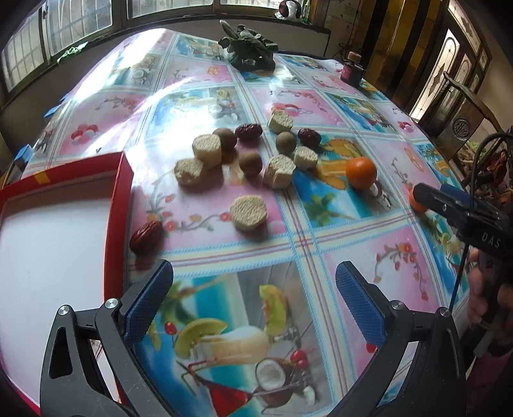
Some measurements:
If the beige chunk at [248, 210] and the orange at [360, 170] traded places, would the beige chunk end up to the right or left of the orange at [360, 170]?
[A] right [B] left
[A]
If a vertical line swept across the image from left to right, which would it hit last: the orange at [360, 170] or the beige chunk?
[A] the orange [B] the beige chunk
[A]
